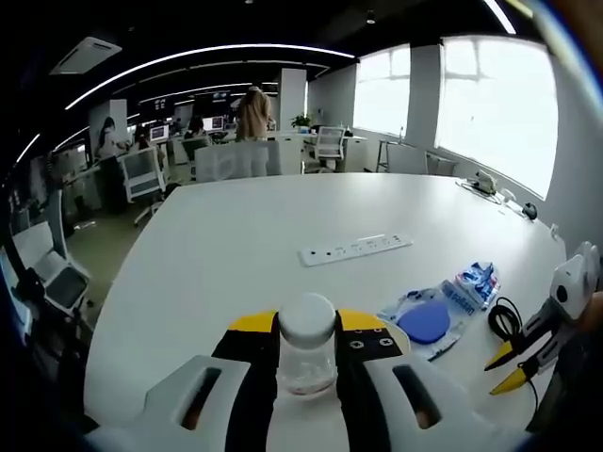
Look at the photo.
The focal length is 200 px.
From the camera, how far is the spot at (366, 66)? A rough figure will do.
321 cm or so.
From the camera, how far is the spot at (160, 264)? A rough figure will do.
35 cm or so.
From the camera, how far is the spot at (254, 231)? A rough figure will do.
49 cm or so.
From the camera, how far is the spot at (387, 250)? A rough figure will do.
43 cm or so.
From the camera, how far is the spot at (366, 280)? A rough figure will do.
35 cm or so.
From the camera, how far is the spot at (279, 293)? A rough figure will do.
32 cm or so.
